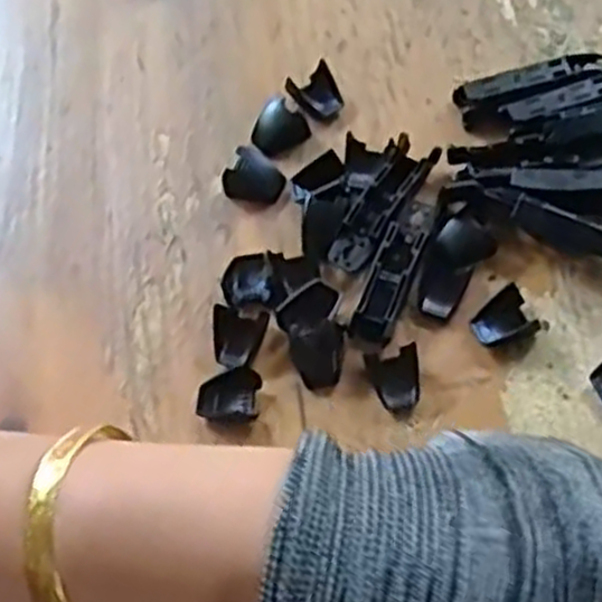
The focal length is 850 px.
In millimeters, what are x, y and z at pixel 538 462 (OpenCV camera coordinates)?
(60, 40, 205)

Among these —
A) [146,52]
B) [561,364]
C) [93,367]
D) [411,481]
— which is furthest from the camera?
[146,52]

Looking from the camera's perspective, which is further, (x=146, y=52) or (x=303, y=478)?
(x=146, y=52)

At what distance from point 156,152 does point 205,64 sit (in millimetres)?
53

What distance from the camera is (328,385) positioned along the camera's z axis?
0.30m

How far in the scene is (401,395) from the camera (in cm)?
29.8

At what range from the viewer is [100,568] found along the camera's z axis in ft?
0.69

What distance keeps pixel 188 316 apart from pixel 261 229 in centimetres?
4.7

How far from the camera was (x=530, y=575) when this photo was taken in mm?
179

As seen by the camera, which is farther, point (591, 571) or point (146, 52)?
point (146, 52)

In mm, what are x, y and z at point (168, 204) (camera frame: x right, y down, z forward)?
(-53, -38, 366)

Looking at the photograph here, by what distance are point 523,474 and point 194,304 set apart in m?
0.17

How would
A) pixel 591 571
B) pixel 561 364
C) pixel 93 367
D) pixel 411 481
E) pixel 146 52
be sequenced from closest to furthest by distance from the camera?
pixel 591 571
pixel 411 481
pixel 561 364
pixel 93 367
pixel 146 52

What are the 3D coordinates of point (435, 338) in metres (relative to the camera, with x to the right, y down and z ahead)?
(0.050, 0.014, 0.311)

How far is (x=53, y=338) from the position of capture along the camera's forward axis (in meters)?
0.34

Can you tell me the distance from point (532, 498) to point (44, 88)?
308mm

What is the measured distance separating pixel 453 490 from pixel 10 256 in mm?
235

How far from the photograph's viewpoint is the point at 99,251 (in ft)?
1.18

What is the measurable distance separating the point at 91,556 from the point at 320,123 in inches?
8.73

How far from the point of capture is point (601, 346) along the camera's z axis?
0.980ft

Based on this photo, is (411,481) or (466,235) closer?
(411,481)

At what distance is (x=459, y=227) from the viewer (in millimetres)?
331

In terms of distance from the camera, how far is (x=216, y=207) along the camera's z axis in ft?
1.18
